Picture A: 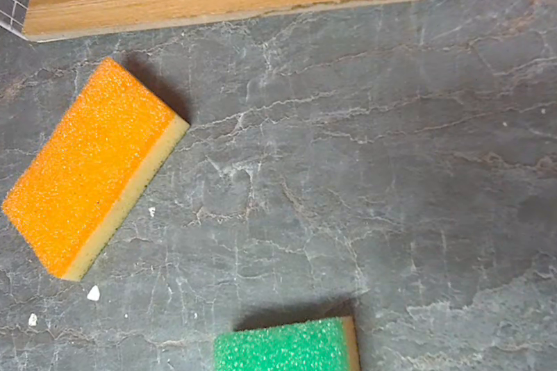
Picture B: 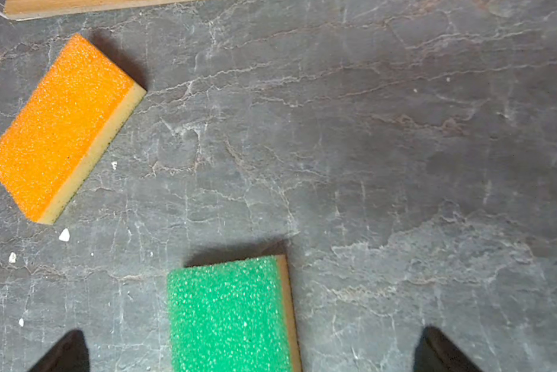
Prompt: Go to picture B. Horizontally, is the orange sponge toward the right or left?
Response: left

